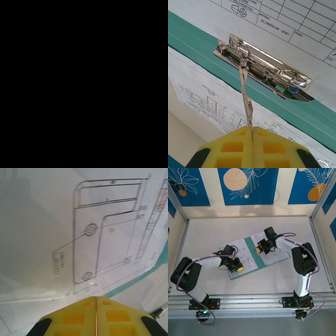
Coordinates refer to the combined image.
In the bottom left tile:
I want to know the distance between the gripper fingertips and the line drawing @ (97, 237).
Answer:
4.4cm.
